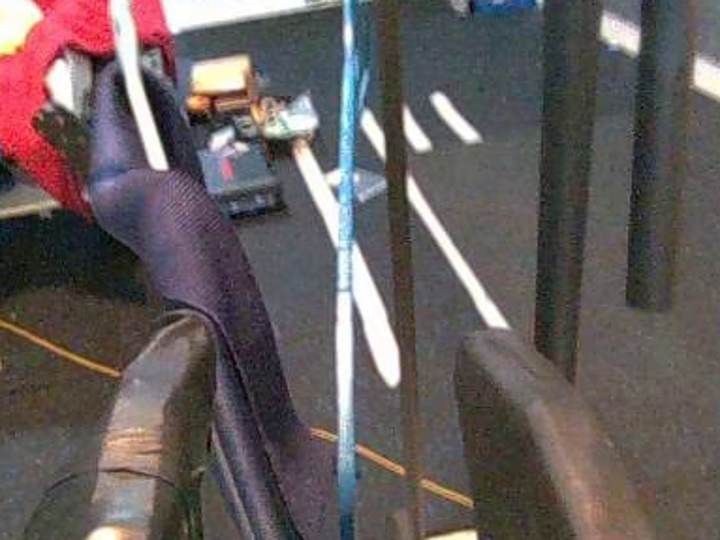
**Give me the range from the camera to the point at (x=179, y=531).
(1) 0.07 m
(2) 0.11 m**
(1)

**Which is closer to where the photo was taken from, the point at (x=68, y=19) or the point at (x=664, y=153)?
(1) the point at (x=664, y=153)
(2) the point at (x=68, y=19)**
(1)

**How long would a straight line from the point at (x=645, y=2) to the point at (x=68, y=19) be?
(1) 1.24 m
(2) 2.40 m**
(1)

